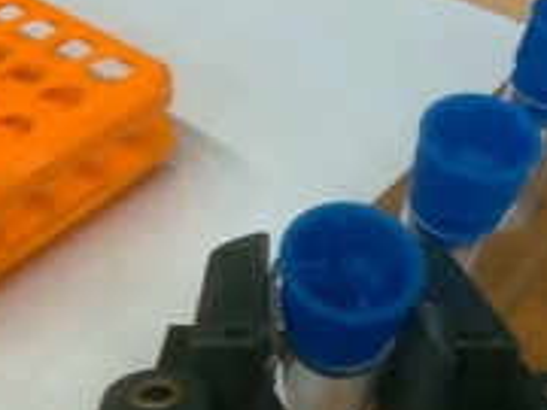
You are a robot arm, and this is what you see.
How much farther from the viewer is the surface at (247, 53) than the surface at (120, 347)? Answer in a sentence.
=> Relative to the surface at (120, 347), the surface at (247, 53) is further back by 12.6 centimeters.
How much farther from the viewer is the surface at (244, 159) than the surface at (31, 211)? Answer in a sentence.
=> Relative to the surface at (31, 211), the surface at (244, 159) is further back by 5.6 centimeters.
How much farther from the viewer is the surface at (226, 192) than the surface at (430, 162)? Answer in a sentence.
=> Relative to the surface at (430, 162), the surface at (226, 192) is further back by 18.6 centimeters.
